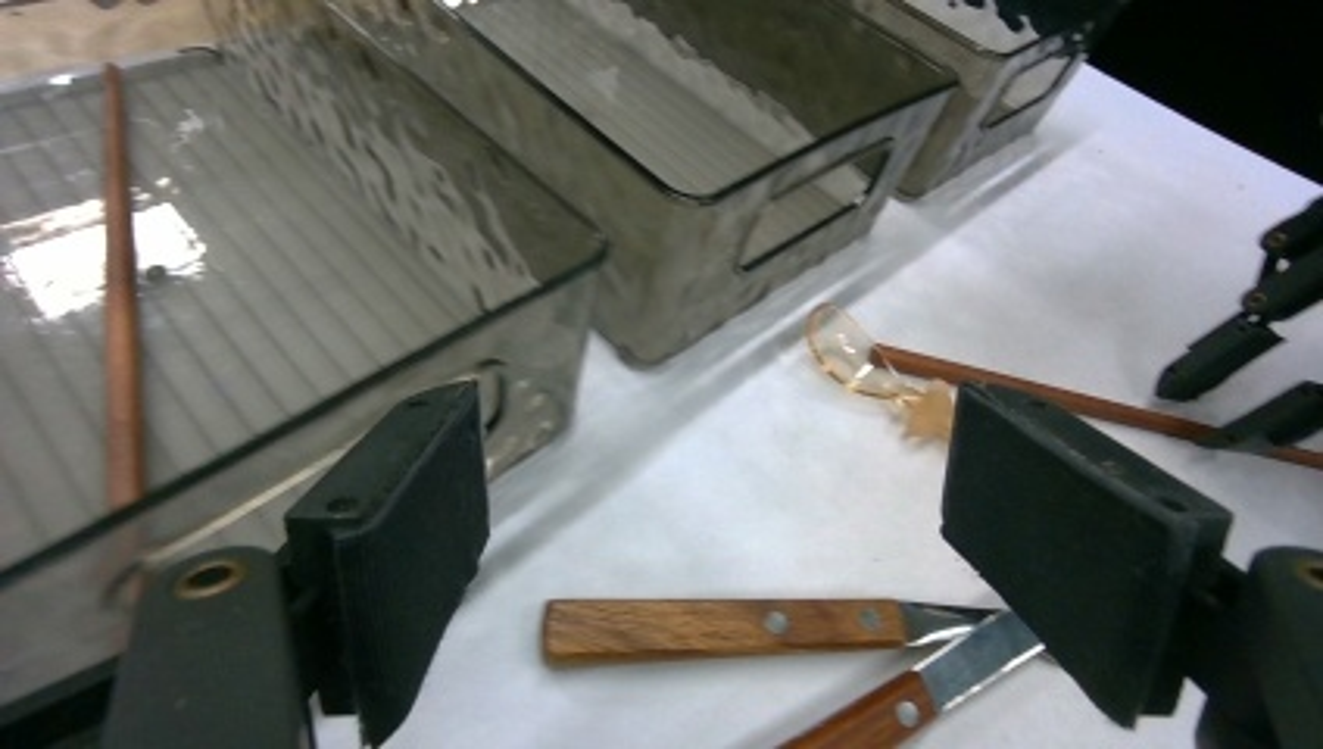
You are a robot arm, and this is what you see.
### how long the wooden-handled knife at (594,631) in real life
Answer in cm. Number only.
12.1

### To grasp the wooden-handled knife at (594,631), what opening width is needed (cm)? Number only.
1.3

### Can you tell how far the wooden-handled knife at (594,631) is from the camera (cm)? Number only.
17.3

